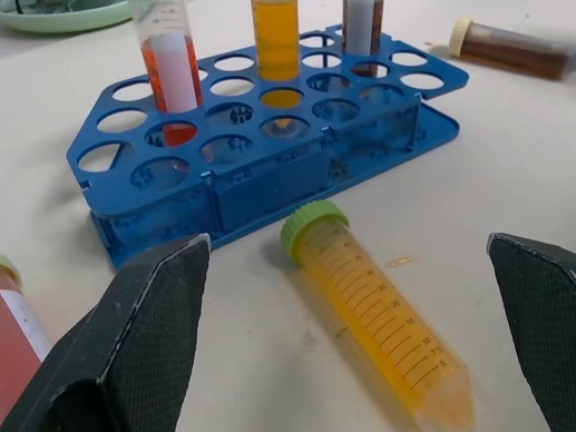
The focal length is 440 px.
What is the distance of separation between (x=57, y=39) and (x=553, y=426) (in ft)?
1.781

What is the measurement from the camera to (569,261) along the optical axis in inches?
2.84

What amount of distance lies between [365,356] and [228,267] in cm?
8.1

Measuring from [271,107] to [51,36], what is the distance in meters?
0.364

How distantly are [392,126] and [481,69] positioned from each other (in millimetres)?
163

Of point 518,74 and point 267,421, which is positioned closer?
point 267,421

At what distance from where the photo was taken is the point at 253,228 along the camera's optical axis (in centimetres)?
23.6

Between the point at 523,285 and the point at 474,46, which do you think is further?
the point at 474,46

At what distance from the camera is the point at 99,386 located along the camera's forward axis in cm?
5.7

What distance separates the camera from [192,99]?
24.8 centimetres

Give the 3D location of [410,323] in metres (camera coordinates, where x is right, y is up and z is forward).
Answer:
(0.045, -0.040, 0.160)

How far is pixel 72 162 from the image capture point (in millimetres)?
218

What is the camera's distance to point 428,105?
0.321 metres

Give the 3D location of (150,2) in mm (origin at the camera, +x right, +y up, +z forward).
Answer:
(-65, 102, 209)

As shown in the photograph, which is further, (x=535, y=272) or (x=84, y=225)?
(x=84, y=225)

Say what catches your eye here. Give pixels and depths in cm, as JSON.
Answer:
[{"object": "blue rack", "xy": [276, 155], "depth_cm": 21.7}, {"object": "loose yellow tube", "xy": [381, 322], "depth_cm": 16.4}]

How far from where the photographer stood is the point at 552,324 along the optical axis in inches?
2.92

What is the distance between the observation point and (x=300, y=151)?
0.751 feet
